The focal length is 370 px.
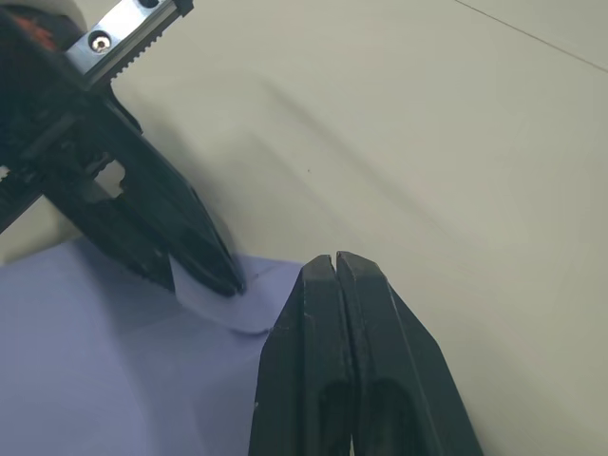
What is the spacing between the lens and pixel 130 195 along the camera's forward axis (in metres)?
0.119

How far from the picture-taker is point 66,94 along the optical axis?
0.113m

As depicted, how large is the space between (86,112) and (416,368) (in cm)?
12.0

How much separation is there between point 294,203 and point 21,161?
0.318ft

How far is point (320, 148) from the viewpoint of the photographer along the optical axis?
0.580ft

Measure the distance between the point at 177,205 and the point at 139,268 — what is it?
0.081 feet

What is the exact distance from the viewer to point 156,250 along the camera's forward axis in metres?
0.118

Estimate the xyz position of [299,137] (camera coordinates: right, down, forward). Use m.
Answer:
(-0.002, -0.043, 0.181)

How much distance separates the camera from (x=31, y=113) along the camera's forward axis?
0.113 metres

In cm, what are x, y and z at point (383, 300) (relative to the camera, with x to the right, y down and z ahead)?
(1.5, 1.4, 7.0)

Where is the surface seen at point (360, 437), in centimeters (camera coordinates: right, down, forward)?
(1.0, 3.6, 6.3)

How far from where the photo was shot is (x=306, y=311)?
0.223ft

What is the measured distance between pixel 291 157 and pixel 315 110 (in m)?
0.035

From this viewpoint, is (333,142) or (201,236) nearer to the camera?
(201,236)

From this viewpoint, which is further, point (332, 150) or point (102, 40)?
point (332, 150)

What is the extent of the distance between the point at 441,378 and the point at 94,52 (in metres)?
0.130

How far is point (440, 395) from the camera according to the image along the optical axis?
5.8 centimetres

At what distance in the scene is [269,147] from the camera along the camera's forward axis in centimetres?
17.9

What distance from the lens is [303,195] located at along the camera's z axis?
6.33 inches

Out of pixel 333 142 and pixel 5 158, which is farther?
pixel 333 142
